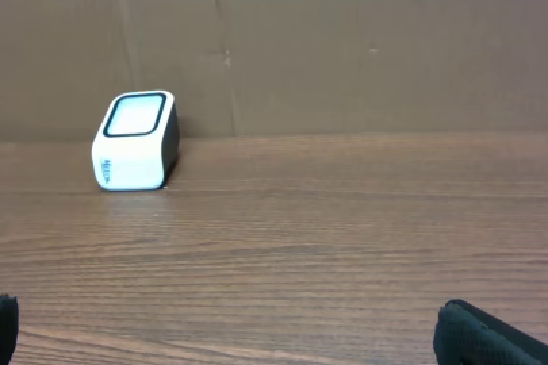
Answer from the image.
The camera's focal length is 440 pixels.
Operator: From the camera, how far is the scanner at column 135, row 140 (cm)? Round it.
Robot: 52
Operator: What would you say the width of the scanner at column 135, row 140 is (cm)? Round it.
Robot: 11
